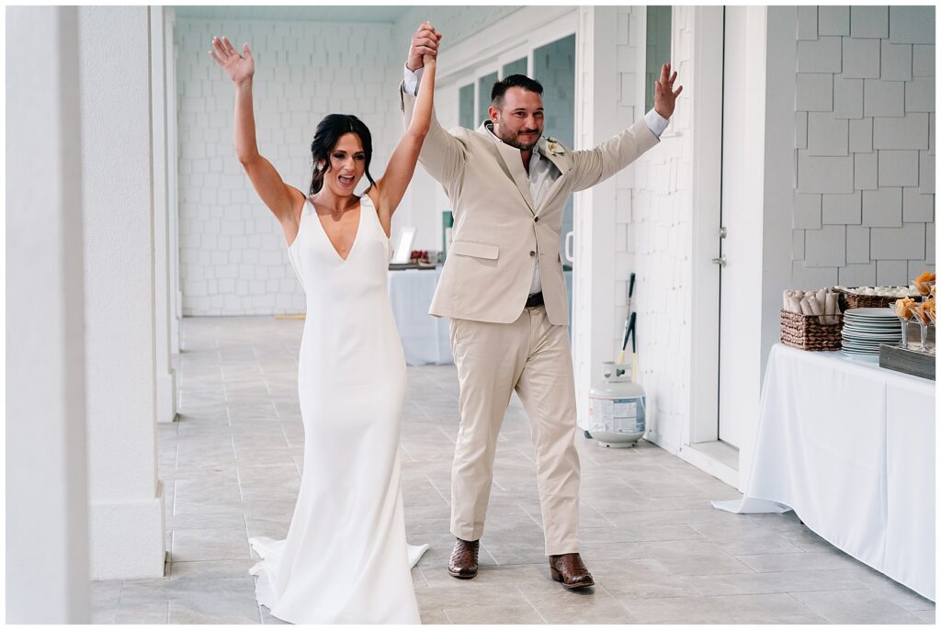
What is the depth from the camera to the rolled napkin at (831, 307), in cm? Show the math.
Opposite edges: (832, 292), (831, 324)
Physical size across the view ≈ 12.5 cm
Size in pixels = √((832 - 831)² + (324 - 292)²) = 32 px
Focal length ≈ 1080 px
Depth = focal length × physical size / size in pixels = 1080 × 12.5 / 32 = 421.9 cm
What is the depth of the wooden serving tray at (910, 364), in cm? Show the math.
Opposite edges: (878, 357), (935, 366)
Physical size across the view ≈ 19.3 cm
Size in pixels = √((935 - 878)² + (366 - 357)²) = 58 px
Depth = focal length × physical size / size in pixels = 1080 × 19.3 / 58 = 359.4 cm
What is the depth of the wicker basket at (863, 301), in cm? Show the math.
Opposite edges: (839, 303), (896, 298)
Physical size across the view ≈ 23.1 cm
Size in pixels = √((896 - 839)² + (303 - 298)²) = 57 px
Depth = focal length × physical size / size in pixels = 1080 × 23.1 / 57 = 437.7 cm
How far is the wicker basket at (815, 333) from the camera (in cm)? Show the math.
Opposite edges: (780, 329), (841, 333)
Physical size across the view ≈ 24.1 cm
Size in pixels = √((841 - 780)² + (333 - 329)²) = 61 px
Depth = focal length × physical size / size in pixels = 1080 × 24.1 / 61 = 426.7 cm
